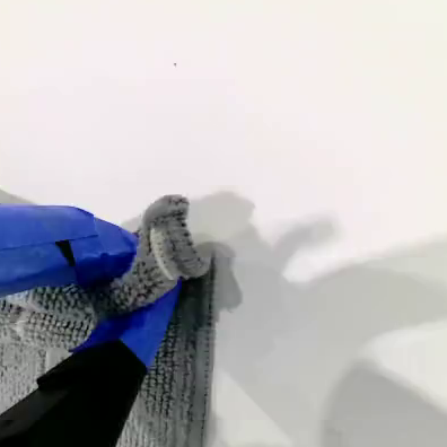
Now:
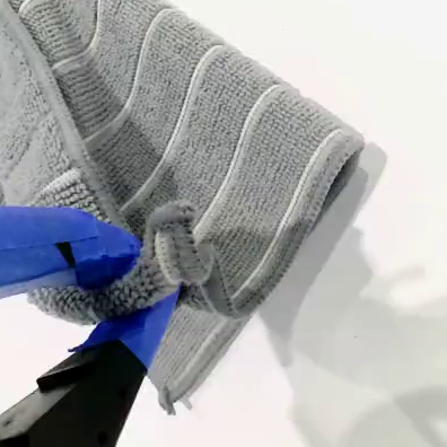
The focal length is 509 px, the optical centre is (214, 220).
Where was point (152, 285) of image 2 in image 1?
moved
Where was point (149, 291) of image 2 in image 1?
moved
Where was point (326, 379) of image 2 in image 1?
out of view
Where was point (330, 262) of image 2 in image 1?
out of view
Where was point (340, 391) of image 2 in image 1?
out of view
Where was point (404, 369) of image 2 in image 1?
out of view
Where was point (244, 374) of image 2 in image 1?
out of view
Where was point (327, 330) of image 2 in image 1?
out of view
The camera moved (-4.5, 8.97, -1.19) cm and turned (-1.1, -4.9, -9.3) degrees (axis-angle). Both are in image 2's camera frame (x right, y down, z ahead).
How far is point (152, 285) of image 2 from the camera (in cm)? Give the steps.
Same point in image 1: it moved, so can't triangulate
Depth by eye: about 12.2 cm
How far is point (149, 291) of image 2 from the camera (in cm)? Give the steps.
Same point in image 1: it moved, so can't triangulate
Depth by eye: about 12.2 cm
